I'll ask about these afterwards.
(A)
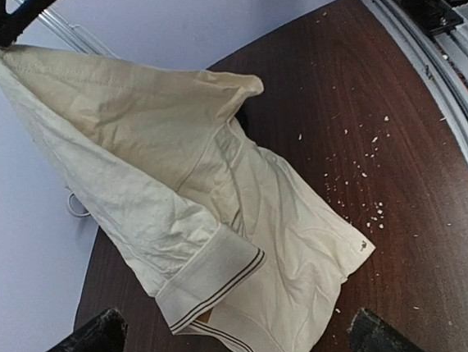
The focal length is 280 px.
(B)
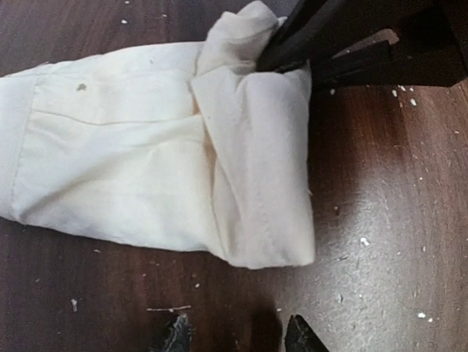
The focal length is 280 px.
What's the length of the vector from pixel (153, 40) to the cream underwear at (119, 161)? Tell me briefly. Roughly 0.084 m in a straight line.
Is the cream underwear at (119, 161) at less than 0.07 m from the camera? no
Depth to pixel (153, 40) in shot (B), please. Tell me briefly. Maybe 0.141 m.
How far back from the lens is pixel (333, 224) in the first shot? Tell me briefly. Roughly 0.265 m from the viewpoint.
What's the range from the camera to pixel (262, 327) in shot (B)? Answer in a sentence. That's 0.099 m.
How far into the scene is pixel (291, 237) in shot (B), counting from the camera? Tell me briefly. Approximately 0.081 m.
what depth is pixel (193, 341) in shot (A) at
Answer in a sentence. That's 0.290 m.
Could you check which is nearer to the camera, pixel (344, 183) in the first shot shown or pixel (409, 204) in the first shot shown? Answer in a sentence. Pixel (409, 204) in the first shot shown is in front.
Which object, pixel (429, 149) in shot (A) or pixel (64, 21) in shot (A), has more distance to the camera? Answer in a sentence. Pixel (64, 21) in shot (A) is more distant.
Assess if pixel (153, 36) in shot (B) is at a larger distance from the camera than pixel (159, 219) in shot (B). yes
